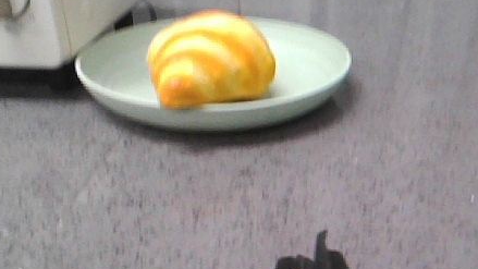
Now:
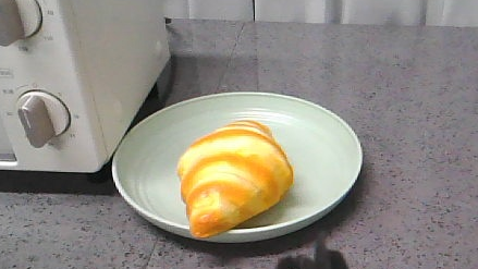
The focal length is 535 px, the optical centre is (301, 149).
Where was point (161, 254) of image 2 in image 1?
[127, 144]
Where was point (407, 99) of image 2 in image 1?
[398, 39]
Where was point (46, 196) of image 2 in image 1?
[2, 100]
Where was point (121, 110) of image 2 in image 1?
[89, 9]
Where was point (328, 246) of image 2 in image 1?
[314, 140]
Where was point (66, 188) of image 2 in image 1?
[25, 95]
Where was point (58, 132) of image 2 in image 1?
[15, 11]
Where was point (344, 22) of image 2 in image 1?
out of view
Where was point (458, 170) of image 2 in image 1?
[454, 87]
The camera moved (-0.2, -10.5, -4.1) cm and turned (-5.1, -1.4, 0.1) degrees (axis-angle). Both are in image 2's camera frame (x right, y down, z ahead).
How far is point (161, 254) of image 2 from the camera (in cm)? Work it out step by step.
In image 1: (127, 144)
Lens distortion: small
Without the rotation = (127, 144) rotated by (5.1, 1.4, -0.1) degrees = (141, 97)
Shift in y = 97 - 254 = -157 px
Pixels from centre = 97 - 149 = -52 px
Depth = (focal length * move down - pixels from centre * move ahead) / shift = (535 * (-10.5) - (-52) * (-4.1)) / (-157) = (-5617.5 - 213.2) / (-157) = -5830.7 / (-157) = 37.1 cm
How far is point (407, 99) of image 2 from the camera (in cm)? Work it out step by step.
In image 1: (398, 39)
Lens distortion: small
Without the rotation = (398, 39) rotated by (5.1, 1.4, -0.1) degrees = (414, -13)
Shift in y = -13 - 99 = -112 px
Pixels from centre = -13 - 149 = -162 px
Depth = (focal length * move down - pixels from centre * move ahead) / shift = (535 * (-10.5) - (-162) * (-4.1)) / (-112) = (-5617.5 - 664.2) / (-112) = -6281.7 / (-112) = 56.1 cm
